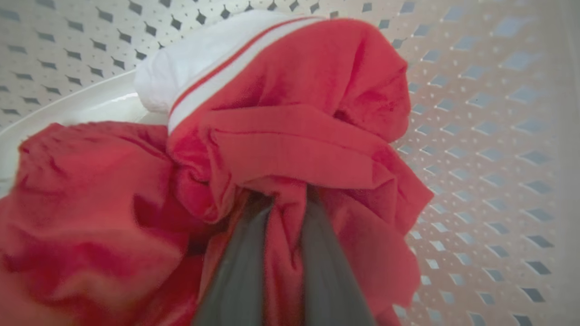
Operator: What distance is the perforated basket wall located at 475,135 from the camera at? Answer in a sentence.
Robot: Relative to the camera, the perforated basket wall located at 475,135 sits at a depth of 0.112 metres.
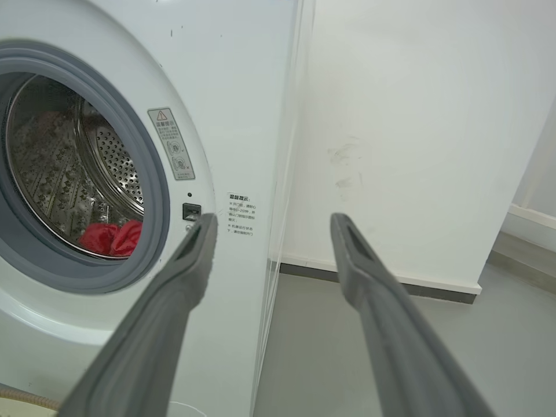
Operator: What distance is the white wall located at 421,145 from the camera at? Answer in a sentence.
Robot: Relative to the camera, the white wall located at 421,145 sits at a depth of 0.840 metres.
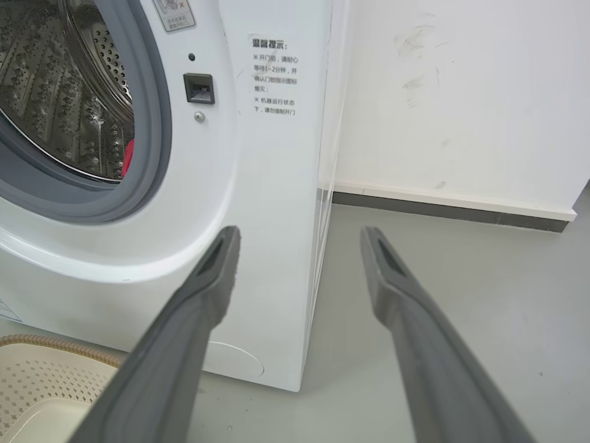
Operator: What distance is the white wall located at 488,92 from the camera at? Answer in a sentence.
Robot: Relative to the camera, the white wall located at 488,92 sits at a depth of 0.704 metres.
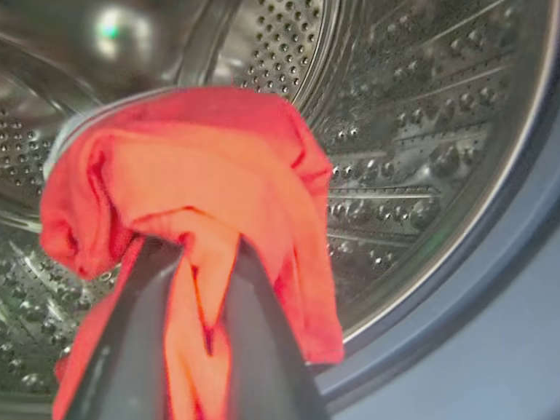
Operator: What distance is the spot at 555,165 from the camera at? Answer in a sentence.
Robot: Relative to the camera, the spot at 555,165 sits at a depth of 0.180 metres.
